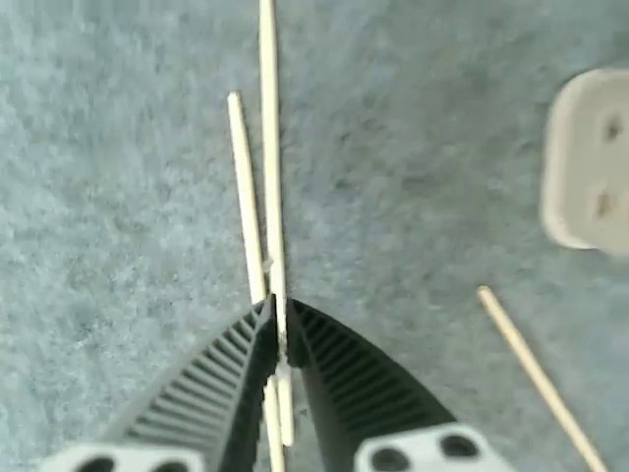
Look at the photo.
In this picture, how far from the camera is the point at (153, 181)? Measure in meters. approx. 0.177 meters
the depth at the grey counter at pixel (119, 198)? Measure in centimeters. approx. 17.7 centimeters
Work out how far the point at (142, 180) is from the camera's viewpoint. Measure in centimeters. approx. 17.6 centimeters
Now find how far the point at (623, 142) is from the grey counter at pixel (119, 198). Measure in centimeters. approx. 19.6 centimeters
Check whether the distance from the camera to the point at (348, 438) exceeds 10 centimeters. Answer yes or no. no
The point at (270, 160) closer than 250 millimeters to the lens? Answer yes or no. yes
